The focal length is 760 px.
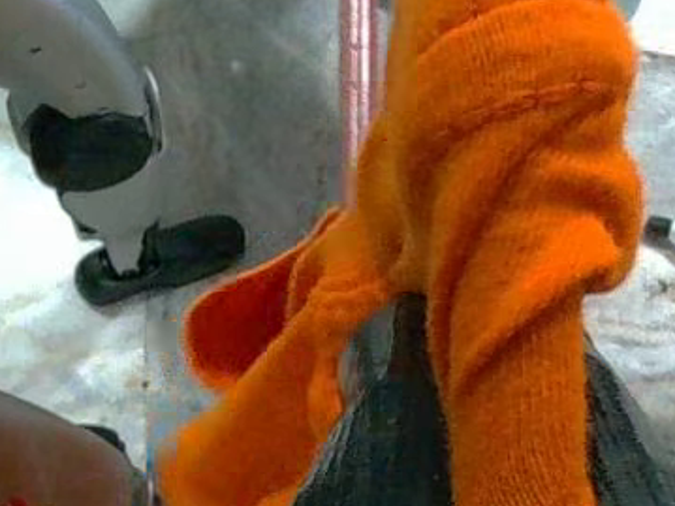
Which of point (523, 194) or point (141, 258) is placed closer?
point (523, 194)

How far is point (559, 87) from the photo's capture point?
0.205ft

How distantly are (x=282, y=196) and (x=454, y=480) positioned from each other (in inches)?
35.57

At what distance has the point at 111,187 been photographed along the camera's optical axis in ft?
1.984

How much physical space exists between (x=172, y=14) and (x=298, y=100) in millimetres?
197

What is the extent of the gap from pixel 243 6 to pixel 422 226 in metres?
1.028

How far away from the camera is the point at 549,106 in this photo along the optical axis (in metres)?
0.062

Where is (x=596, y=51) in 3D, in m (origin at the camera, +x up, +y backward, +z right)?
(0.017, -0.063, 0.022)

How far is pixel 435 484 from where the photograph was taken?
0.060 meters

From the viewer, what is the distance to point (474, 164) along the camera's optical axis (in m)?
0.064

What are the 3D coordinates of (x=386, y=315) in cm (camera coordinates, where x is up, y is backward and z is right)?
(-0.7, -8.9, 0.6)

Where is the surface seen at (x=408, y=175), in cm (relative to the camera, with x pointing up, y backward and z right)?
(0.7, -7.0, 0.7)

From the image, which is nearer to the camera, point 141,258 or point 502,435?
point 502,435

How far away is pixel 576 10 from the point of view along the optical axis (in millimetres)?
64

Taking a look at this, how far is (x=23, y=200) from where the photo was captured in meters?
0.927

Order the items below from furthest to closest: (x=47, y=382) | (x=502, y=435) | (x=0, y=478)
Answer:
(x=47, y=382) > (x=0, y=478) > (x=502, y=435)

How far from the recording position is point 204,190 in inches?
37.41

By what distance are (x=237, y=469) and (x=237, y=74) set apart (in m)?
0.933

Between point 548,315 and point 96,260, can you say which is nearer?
point 548,315

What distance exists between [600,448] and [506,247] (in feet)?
0.059

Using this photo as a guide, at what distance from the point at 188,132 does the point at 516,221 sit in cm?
94.6

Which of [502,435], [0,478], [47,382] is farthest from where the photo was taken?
[47,382]

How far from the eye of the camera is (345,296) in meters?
0.102
